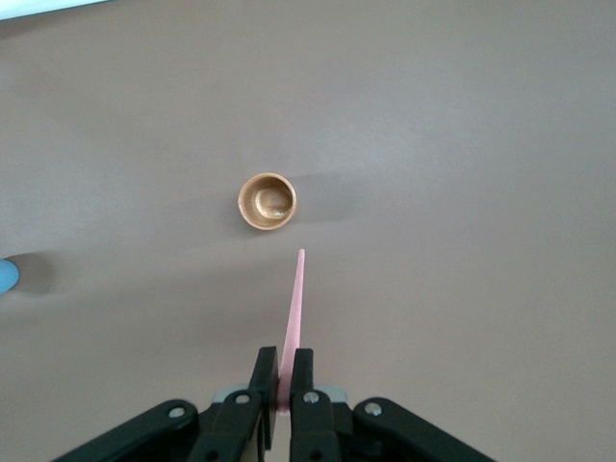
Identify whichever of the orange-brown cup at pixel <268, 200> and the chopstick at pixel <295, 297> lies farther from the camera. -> The orange-brown cup.
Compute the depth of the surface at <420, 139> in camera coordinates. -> The depth is 24.6 inches.
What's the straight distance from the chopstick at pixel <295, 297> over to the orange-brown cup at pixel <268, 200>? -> Straight line: 14.8 inches.
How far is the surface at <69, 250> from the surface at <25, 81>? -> I get 11.7 inches.
